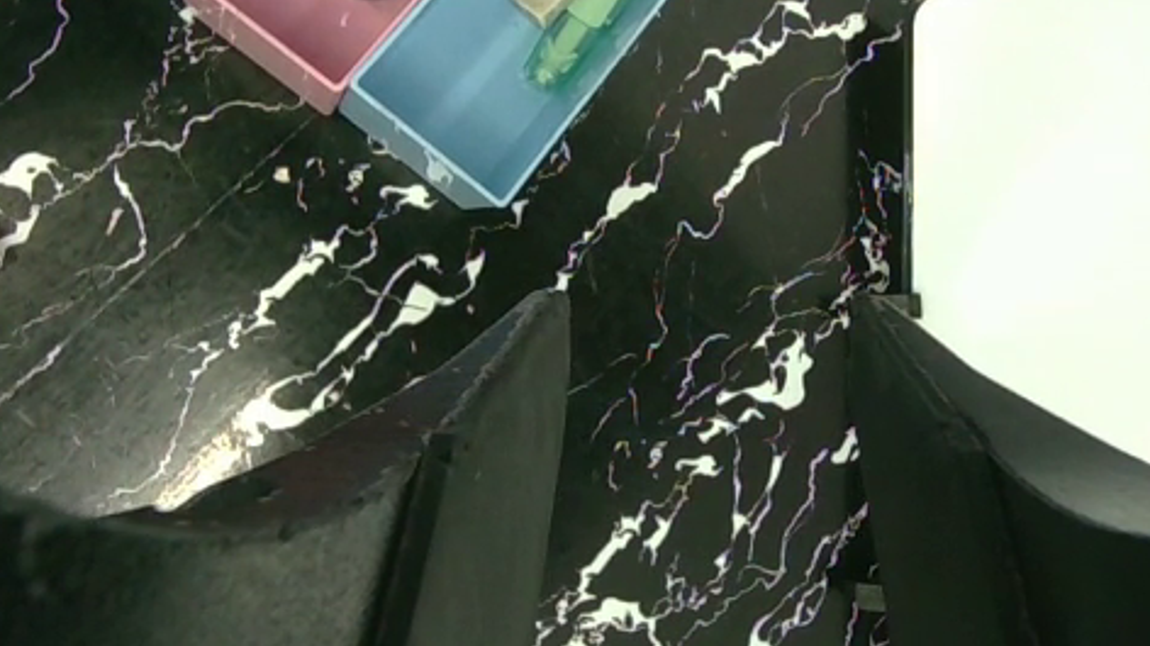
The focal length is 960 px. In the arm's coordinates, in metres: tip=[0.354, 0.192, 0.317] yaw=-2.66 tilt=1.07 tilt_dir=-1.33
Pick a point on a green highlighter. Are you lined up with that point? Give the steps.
Green highlighter: pixel (593, 10)
Spot straight below the gripper: (437, 328)
Error right in the picture ≈ 0.063 m
Error up in the picture ≈ 0.147 m
Picture right, in the arm's axes = (cos(yaw), sin(yaw)) = (cos(-2.66), sin(-2.66)) = (-0.886, -0.463)
Picture up, in the arm's axes = (-sin(yaw), cos(yaw)) = (0.463, -0.886)
Move = error right × picture right + error up × picture up = 0.063 × (-0.886, -0.463) + 0.147 × (0.463, -0.886) = (0.012, -0.159) m
Target = tip + move = (0.354, 0.192) + (0.012, -0.159) = (0.366, 0.033) m
Distance to move = √(0.012² + (-0.159)²) = 0.159 m
Lined up (within 0.02 m)? 0.159 ≥ 0.02, so no
